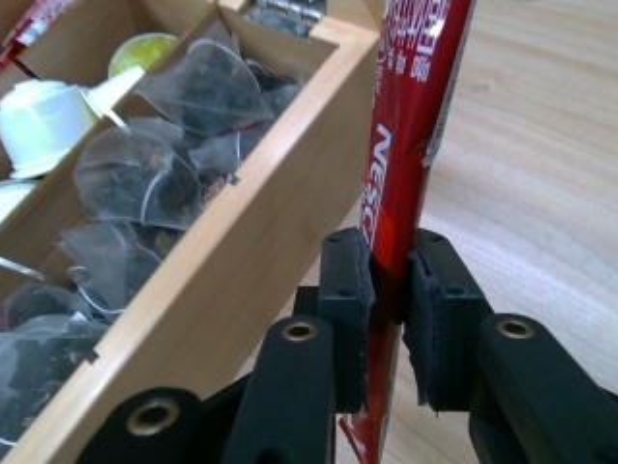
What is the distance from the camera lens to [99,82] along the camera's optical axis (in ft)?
0.776

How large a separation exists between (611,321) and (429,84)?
0.510 ft

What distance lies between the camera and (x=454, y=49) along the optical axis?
64mm

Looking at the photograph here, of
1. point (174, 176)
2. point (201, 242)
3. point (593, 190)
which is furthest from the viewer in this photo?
point (593, 190)

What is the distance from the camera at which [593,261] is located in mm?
174

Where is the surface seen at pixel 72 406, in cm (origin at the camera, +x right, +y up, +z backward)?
(-6.7, -5.0, -12.6)

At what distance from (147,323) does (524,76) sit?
0.732 ft

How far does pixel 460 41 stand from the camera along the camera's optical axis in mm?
63

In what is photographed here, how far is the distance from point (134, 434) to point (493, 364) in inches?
2.01

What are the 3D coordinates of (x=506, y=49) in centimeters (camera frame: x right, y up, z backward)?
(11.5, 10.6, -23.3)

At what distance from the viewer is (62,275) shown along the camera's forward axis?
7.30 inches

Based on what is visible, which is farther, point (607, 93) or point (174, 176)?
point (607, 93)

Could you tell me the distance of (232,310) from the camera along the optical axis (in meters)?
0.166

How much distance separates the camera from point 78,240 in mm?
171

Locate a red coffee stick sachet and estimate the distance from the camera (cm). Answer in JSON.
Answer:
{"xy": [406, 126], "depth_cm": 7.2}

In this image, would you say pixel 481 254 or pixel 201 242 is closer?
pixel 201 242

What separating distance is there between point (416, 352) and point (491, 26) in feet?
0.774

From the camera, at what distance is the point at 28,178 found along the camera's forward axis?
198 mm
